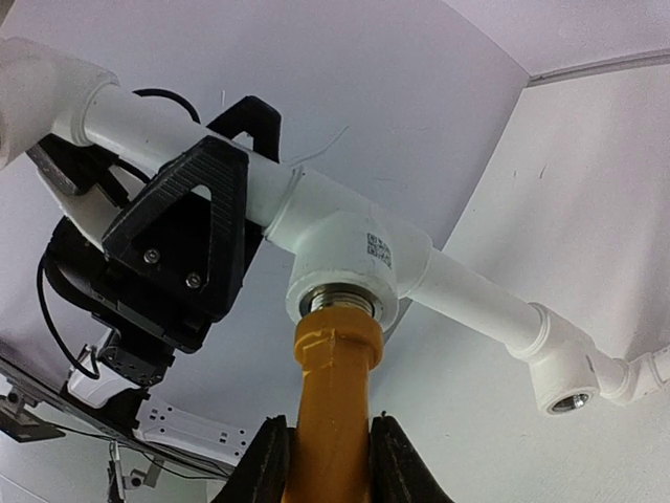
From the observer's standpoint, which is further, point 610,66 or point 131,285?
point 610,66

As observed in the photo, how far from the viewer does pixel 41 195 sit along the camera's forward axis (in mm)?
484

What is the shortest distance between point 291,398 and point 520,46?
807 mm

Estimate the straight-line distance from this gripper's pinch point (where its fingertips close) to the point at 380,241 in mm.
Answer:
67

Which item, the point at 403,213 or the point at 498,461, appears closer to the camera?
the point at 498,461

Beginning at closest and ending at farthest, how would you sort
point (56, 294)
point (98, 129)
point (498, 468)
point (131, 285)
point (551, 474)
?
1. point (98, 129)
2. point (131, 285)
3. point (551, 474)
4. point (498, 468)
5. point (56, 294)

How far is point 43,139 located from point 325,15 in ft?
1.771

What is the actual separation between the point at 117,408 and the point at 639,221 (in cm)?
67.3

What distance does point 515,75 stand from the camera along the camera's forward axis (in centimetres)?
58.4

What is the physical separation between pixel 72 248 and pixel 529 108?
0.689m

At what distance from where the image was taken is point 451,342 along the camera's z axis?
49.1 centimetres

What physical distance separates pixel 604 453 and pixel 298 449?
30.8 centimetres

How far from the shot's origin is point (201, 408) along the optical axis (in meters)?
0.649

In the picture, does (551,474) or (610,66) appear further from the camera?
(610,66)

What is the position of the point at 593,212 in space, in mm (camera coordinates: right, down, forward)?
(315, -48, 348)

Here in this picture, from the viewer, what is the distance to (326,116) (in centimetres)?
56.2

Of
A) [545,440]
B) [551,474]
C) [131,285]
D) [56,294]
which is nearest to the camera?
[131,285]

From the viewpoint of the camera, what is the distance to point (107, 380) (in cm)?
32.6

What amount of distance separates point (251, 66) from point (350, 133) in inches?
7.79

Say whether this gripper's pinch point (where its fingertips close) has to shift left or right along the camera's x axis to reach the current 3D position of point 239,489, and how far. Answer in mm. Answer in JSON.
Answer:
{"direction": "left", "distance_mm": 19}

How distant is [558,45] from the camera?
17.74 inches

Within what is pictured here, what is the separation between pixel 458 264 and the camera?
15.7 cm

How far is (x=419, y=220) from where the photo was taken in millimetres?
625

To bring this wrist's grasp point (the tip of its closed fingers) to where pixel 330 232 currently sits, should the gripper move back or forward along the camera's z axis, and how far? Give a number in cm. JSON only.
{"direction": "forward", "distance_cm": 3.3}

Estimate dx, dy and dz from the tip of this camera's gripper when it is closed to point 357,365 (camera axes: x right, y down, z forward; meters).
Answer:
(0.006, -0.020, 0.003)

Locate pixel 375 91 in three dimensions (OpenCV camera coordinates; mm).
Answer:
(80, -269, 562)

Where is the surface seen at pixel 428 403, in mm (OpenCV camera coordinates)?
(143, 214, 467)
